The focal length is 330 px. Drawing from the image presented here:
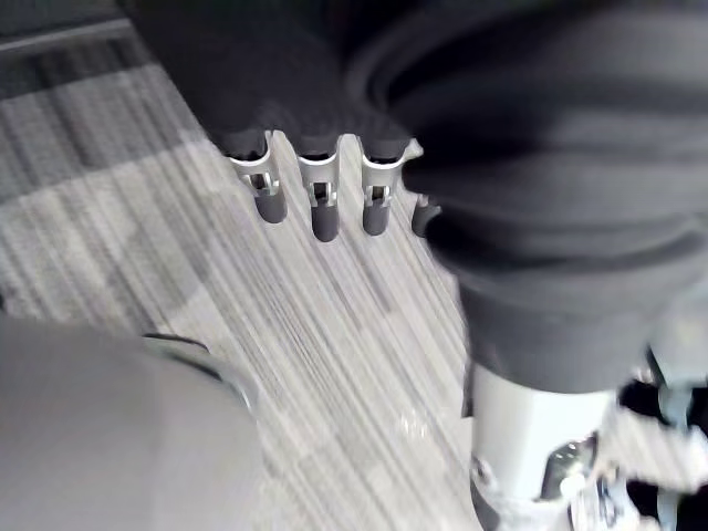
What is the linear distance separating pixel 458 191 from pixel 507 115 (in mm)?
14

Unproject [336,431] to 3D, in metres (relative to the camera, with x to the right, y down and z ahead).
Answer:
(-0.045, 0.261, 0.577)

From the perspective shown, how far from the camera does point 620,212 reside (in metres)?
0.053

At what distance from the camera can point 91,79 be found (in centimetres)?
50.8

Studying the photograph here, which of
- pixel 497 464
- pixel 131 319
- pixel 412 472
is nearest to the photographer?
pixel 497 464

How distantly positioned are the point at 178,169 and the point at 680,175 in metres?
0.618

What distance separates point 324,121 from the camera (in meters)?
0.088

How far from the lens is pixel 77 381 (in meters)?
0.166

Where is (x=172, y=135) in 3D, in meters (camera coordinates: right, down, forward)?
(-0.308, -0.233, 0.542)

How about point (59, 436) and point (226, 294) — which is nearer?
point (59, 436)

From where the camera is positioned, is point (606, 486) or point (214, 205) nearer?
point (214, 205)

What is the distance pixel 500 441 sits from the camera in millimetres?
117

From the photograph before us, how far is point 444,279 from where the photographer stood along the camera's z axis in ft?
2.307

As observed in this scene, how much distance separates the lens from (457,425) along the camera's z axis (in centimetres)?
66.5

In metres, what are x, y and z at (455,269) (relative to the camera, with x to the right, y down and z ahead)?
(0.020, -0.002, 0.073)

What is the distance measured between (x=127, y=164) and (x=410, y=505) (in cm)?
73.8

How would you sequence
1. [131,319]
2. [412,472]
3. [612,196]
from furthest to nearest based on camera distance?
[412,472] > [131,319] > [612,196]

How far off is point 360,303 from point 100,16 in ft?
1.615

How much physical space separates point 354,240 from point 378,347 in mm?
207

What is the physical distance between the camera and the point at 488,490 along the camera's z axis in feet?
0.468

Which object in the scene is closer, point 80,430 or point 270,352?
point 80,430

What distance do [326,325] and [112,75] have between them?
0.522m

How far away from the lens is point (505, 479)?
0.427 feet
